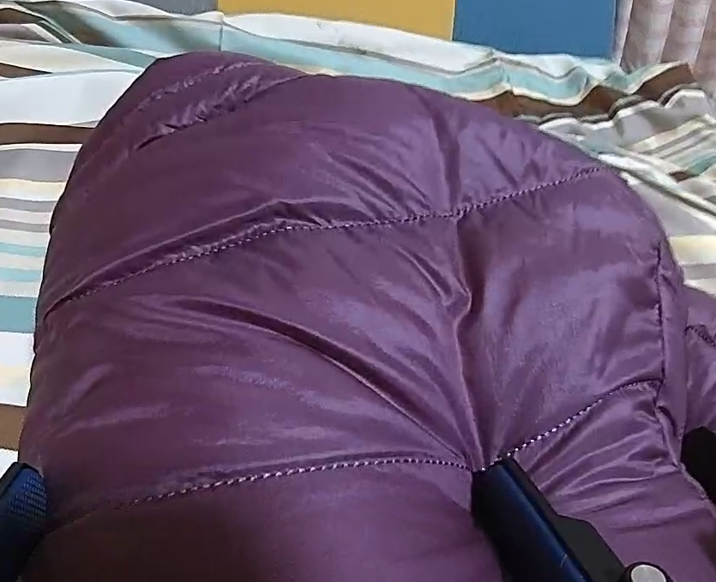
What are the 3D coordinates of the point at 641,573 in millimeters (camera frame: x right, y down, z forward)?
(48, 44, 68)

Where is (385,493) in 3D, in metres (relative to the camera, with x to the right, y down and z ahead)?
(0.006, 0.036, 0.091)

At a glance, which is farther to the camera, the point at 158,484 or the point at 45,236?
the point at 45,236

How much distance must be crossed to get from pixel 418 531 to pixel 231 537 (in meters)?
0.033

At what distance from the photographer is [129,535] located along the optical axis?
0.261 ft

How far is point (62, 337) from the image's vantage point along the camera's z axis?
11.0cm

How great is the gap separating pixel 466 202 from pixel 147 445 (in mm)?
100

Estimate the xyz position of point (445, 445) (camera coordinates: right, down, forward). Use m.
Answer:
(0.019, 0.032, 0.106)

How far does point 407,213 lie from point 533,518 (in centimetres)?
7.8

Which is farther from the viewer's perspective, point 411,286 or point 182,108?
point 182,108

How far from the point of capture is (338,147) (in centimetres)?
13.3

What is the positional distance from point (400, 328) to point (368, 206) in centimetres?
3.3

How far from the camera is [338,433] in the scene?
0.096 m

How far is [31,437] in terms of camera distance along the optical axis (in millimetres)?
101

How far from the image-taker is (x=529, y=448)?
0.378ft

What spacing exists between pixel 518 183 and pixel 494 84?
71.7 cm

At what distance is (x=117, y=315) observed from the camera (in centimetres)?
10.8

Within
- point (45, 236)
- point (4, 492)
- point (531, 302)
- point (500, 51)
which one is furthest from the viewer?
point (500, 51)

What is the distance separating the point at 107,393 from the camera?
0.098 m

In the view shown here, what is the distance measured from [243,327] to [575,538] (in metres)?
0.077

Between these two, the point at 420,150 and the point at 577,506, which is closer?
the point at 577,506

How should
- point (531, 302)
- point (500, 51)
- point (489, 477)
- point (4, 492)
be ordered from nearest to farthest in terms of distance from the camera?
point (4, 492), point (489, 477), point (531, 302), point (500, 51)

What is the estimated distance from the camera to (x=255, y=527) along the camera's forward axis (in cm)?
8.0
